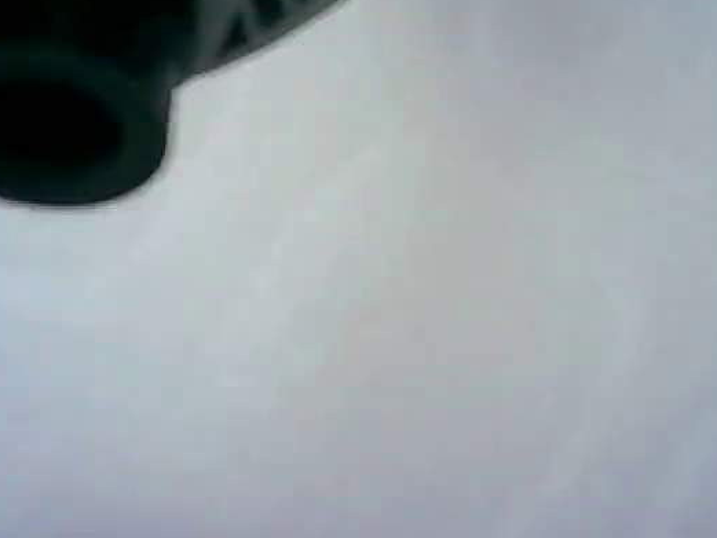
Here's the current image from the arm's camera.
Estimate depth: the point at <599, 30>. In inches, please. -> Approximately 7.9 inches
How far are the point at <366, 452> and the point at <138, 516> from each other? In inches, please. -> Approximately 3.7 inches
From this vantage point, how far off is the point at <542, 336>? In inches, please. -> Approximately 9.0 inches
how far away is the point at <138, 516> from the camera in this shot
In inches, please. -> Approximately 9.6 inches
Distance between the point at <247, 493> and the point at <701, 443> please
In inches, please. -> Approximately 7.0 inches
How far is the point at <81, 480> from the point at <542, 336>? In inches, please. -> Approximately 7.2 inches
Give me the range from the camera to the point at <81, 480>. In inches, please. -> Approximately 9.4 inches
